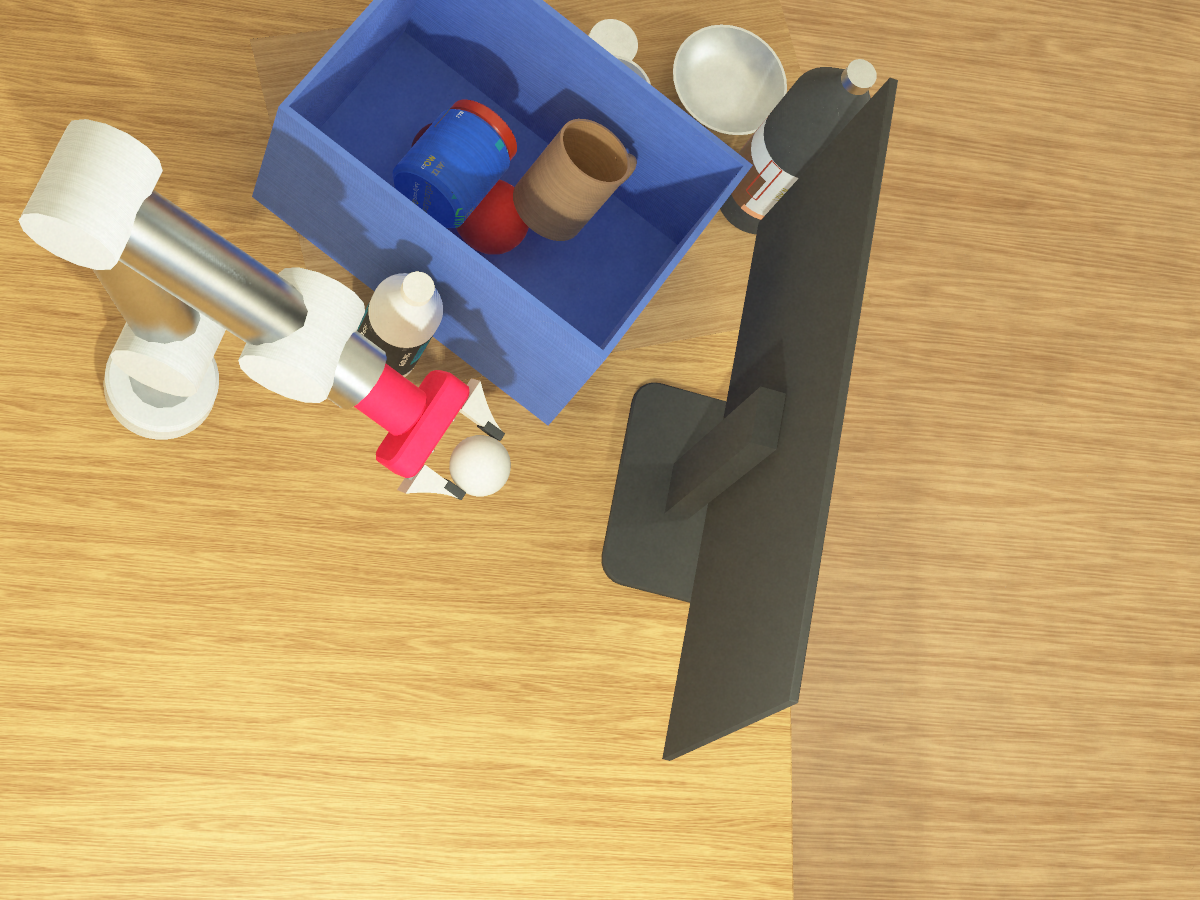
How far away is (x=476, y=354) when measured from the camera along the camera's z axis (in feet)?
7.078

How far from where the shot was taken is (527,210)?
2148 mm

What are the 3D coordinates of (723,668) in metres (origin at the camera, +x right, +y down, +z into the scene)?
(0.111, 0.197, 1.933)

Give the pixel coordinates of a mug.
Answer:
(572, 179)

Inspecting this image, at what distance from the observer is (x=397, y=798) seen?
80.79 inches

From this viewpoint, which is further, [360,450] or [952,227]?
[952,227]

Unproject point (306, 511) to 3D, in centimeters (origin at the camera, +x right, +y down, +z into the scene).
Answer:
(-28.8, 6.0, 210.4)

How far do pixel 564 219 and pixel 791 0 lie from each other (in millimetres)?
1182

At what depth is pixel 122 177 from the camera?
5.546 feet

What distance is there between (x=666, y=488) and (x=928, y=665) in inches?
34.99

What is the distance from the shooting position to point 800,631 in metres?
1.745

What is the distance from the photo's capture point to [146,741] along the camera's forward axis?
2005mm

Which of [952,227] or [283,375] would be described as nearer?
[283,375]

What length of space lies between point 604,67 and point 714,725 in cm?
65.1

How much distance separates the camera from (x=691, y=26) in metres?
2.365

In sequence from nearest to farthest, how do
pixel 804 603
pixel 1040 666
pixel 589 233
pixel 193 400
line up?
pixel 804 603 < pixel 193 400 < pixel 589 233 < pixel 1040 666

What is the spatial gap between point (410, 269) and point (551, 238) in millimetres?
159

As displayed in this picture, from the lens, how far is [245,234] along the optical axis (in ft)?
7.100
